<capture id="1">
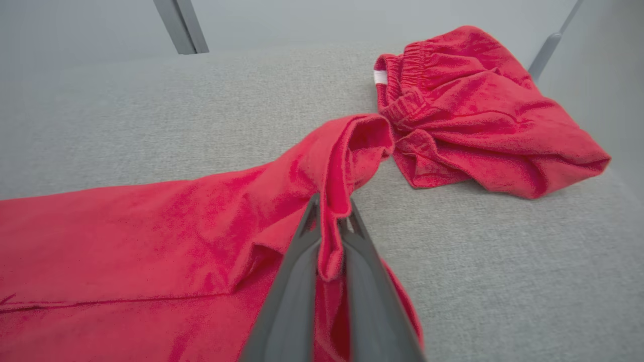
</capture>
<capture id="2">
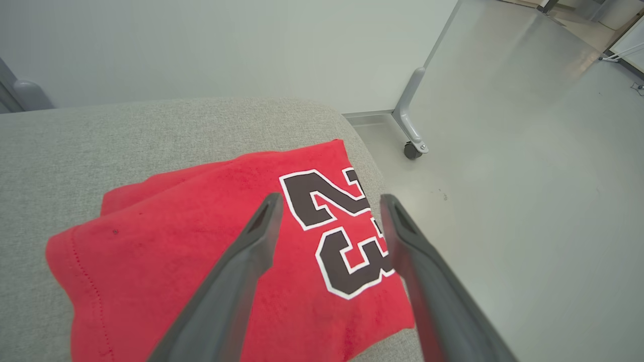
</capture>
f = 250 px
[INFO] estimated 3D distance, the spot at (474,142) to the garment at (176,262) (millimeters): 1166
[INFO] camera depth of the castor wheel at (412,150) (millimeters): 863
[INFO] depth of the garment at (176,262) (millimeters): 138
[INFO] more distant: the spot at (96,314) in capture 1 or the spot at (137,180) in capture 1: spot at (137,180) in capture 1
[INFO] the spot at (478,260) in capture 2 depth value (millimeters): 736
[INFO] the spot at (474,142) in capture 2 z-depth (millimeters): 1028
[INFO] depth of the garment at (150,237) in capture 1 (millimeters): 158
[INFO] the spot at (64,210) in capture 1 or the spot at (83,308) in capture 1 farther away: spot at (64,210) in capture 1
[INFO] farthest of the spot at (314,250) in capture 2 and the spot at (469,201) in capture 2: spot at (469,201) in capture 2
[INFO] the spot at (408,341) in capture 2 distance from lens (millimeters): 198
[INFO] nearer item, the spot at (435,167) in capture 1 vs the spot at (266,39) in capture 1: spot at (435,167) in capture 1
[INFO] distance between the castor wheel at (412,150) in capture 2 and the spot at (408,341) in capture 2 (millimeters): 749
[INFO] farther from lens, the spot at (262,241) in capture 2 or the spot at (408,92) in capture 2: spot at (408,92) in capture 2
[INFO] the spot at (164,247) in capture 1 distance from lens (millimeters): 155
